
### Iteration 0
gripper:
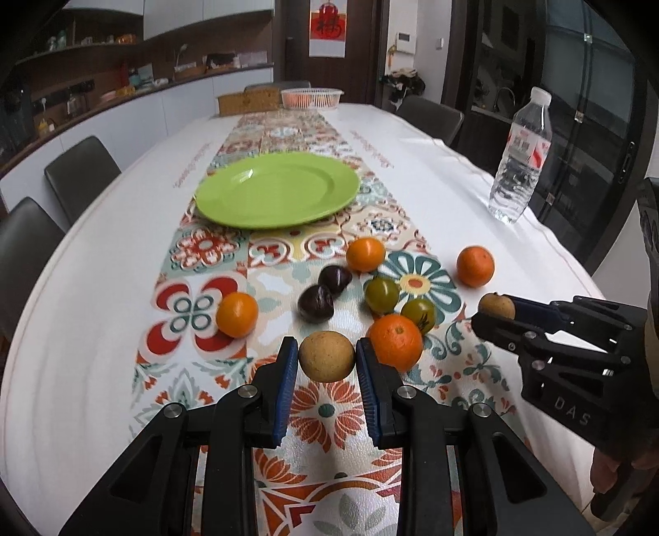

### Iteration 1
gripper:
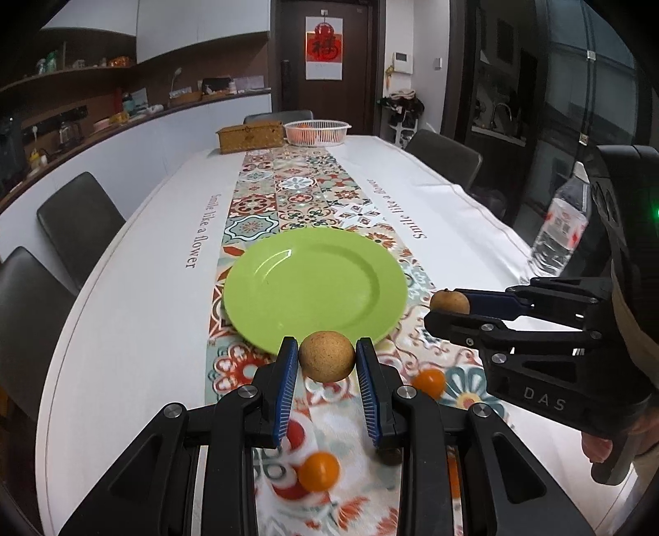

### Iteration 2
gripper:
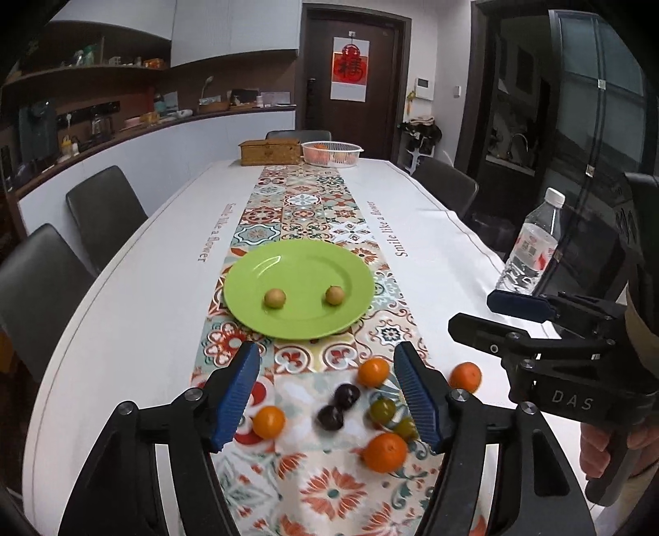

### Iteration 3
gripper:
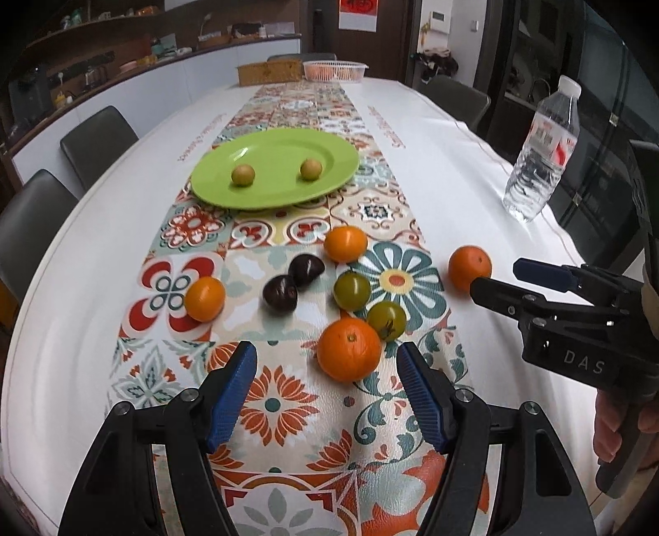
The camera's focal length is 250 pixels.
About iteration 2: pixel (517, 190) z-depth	70.6 inches.
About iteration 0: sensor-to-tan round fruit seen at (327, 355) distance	4.5 inches.
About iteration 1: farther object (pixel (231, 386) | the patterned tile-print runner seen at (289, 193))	The patterned tile-print runner seen at (289, 193).
